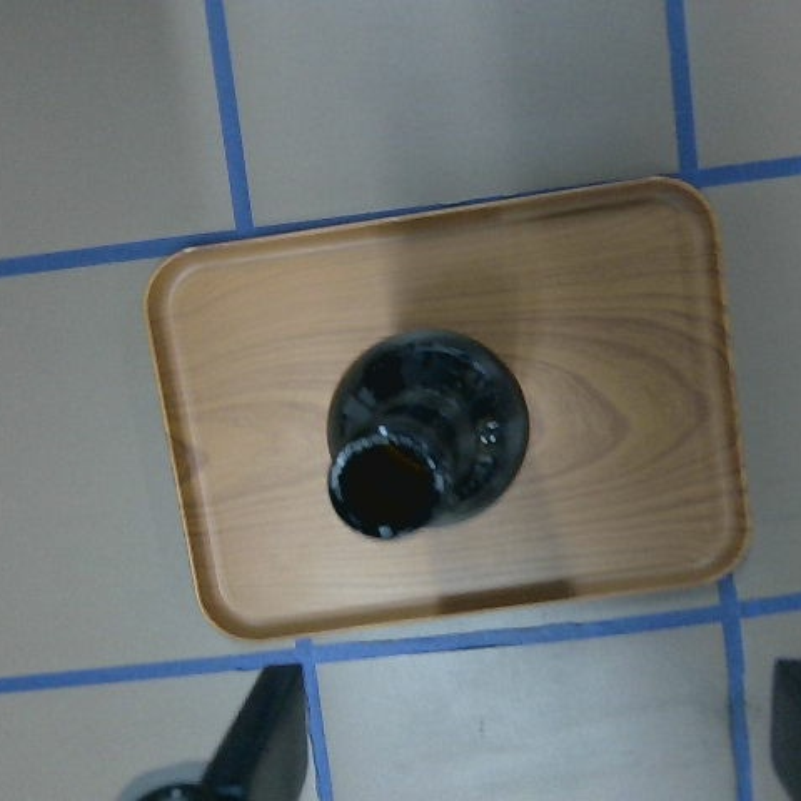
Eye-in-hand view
[request] Is the tray located at column 636, row 334 small enough across to fit a 20in opening? (Y/N)
[reply] Y.
[request] Whats the length of the tray located at column 636, row 334
Give it in inches. Reply in plain English.
[reply] The estimated length of the tray located at column 636, row 334 is 12.4in.
